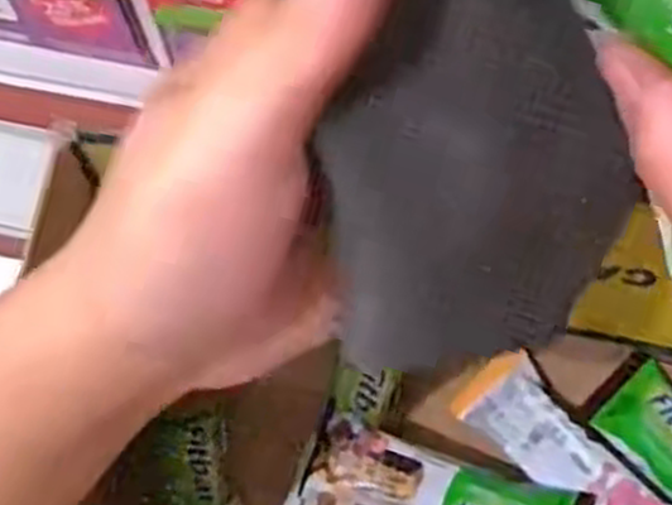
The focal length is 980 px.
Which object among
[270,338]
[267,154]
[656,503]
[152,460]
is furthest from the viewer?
[152,460]

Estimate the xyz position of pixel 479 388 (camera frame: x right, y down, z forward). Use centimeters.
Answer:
(7.6, 7.2, 52.2)

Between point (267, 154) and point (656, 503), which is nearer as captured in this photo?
point (267, 154)

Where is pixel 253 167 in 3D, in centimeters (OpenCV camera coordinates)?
(-1.5, -1.6, 18.0)

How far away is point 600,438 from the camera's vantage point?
0.481m

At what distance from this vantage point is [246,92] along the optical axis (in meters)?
0.175

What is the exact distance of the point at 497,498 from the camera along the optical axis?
46.0 centimetres

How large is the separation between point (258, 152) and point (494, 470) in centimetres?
33.5

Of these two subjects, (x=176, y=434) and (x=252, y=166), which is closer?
(x=252, y=166)

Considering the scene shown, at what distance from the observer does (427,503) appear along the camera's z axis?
0.459 meters

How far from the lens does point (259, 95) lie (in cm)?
17.4

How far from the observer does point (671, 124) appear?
19.2 centimetres

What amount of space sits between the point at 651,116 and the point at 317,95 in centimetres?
6.8

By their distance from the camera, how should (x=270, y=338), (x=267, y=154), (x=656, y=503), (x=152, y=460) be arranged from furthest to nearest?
(x=152, y=460), (x=656, y=503), (x=270, y=338), (x=267, y=154)

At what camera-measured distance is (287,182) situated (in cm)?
18.6

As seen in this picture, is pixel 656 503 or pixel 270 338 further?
pixel 656 503

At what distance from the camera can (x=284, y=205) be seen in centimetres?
18.8

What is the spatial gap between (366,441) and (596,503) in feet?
0.369

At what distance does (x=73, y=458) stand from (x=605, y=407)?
0.312 metres

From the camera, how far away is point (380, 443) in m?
0.473

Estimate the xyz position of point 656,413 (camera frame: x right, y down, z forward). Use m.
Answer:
(0.154, 0.077, 0.469)

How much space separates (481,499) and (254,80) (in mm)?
332

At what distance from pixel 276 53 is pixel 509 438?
0.361 m
